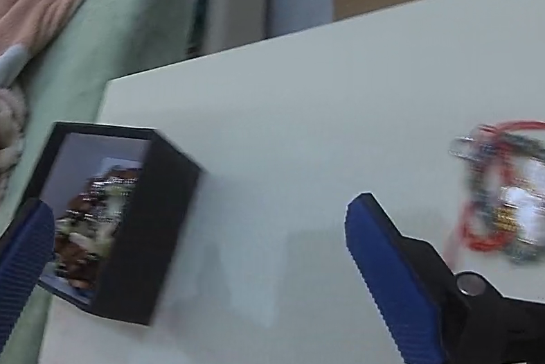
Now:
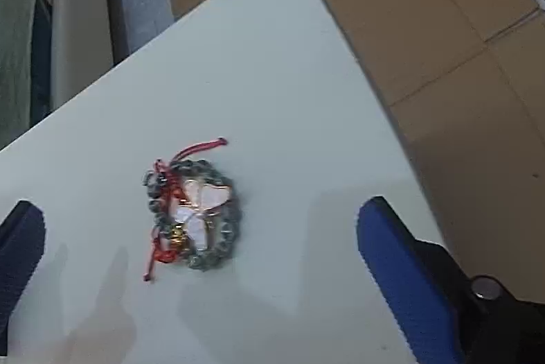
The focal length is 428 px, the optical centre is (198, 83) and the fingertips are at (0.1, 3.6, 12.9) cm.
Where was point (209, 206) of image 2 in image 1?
out of view
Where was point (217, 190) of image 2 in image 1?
out of view
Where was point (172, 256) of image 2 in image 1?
[492, 243]
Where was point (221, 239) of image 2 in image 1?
out of view
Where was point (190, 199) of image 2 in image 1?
[525, 181]
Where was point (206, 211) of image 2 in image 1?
out of view
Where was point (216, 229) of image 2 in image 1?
out of view
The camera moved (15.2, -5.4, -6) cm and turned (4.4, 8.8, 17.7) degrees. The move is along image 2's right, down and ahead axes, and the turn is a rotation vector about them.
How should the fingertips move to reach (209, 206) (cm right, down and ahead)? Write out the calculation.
In image 1: out of view, so can't triangulate
Estimated depth ~ 23.3 cm
Right of the camera ~ 0.6 cm
Down from the camera ~ 6.9 cm
From the fingertips = (right, down, depth) - fingertips = (0.6, 6.9, 23.3) - (0.1, 3.6, 12.9) = (0.5, 3.3, 10.4) cm
Is that point where the fingertips would close? no
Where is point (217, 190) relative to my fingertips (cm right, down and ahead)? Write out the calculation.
In image 1: out of view, so can't triangulate
Estimated depth ~ 23.4 cm
Right of the camera ~ 1.0 cm
Down from the camera ~ 6.0 cm
From the fingertips = (right, down, depth) - fingertips = (1.0, 6.0, 23.4) - (0.1, 3.6, 12.9) = (0.9, 2.4, 10.5) cm
Is that point where the fingertips would close? no
